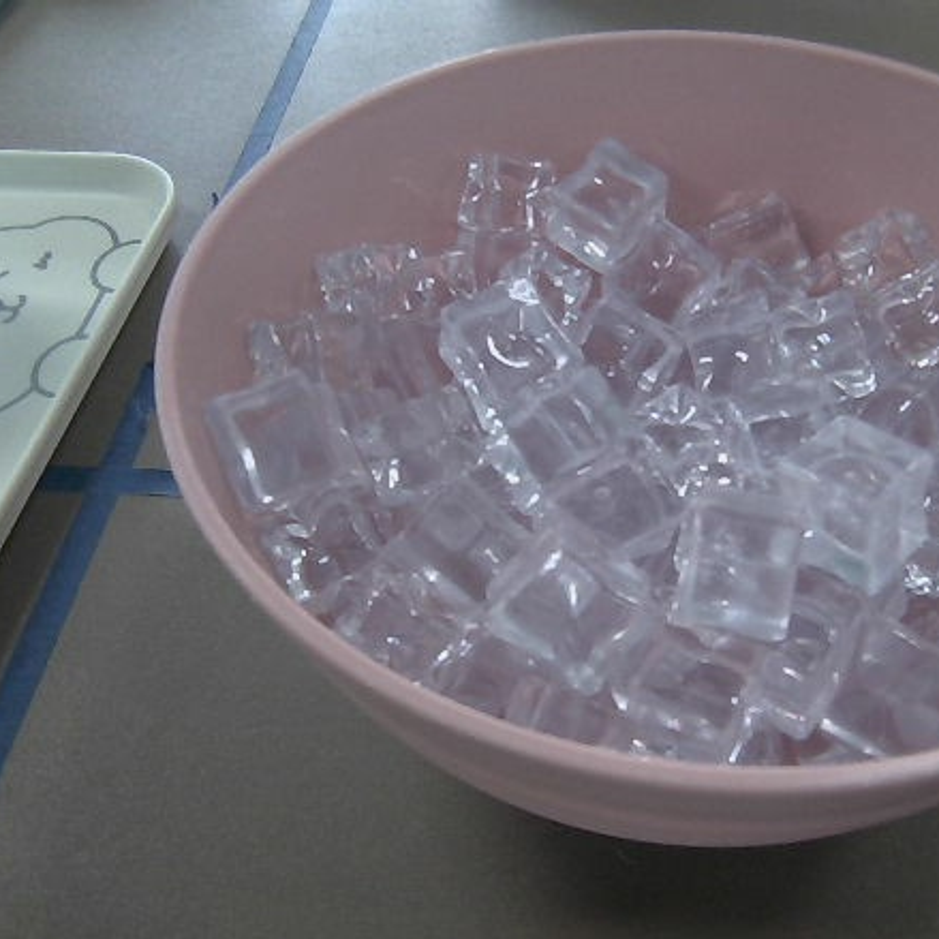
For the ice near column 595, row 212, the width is 32mm.
